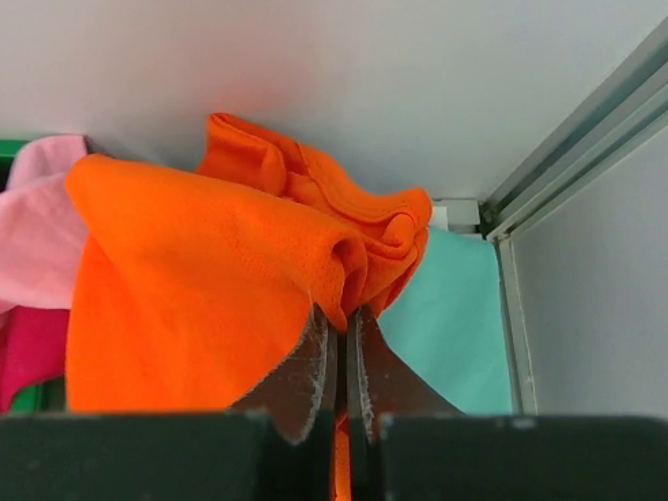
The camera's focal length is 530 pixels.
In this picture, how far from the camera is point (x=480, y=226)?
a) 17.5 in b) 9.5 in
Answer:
a
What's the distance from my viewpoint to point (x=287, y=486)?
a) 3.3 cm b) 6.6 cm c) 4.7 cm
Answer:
c
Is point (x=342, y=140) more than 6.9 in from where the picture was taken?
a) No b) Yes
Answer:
b
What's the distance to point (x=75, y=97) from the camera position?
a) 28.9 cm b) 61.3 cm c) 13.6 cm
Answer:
a
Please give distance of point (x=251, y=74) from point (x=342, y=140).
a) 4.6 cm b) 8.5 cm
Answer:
b
